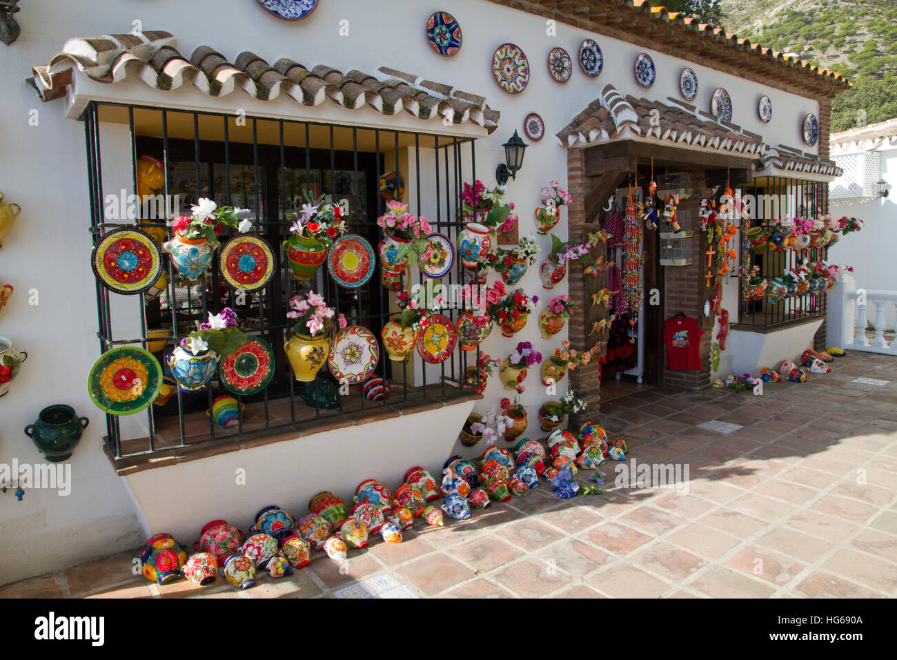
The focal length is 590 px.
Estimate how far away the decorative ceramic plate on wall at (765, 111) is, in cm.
853.9
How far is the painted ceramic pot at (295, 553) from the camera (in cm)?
360.7
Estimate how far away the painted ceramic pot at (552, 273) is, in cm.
573.0
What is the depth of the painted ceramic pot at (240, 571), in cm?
340.0
